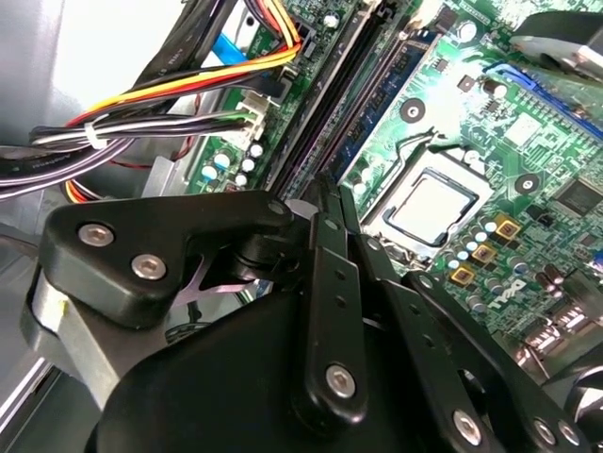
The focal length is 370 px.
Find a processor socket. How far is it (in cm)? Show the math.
Position in the image: (429, 202)
Endpoints: (394, 243), (462, 164)
Size in pixels = √((462 − 394)² + (243 − 164)²) = 104 px
Real size ≈ 5.4 cm
Depth = focal length × real size / size in pixels = 370 × 5.4 / 104 = 19.2 cm
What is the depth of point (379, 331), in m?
0.094
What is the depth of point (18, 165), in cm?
12.9
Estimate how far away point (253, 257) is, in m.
0.115
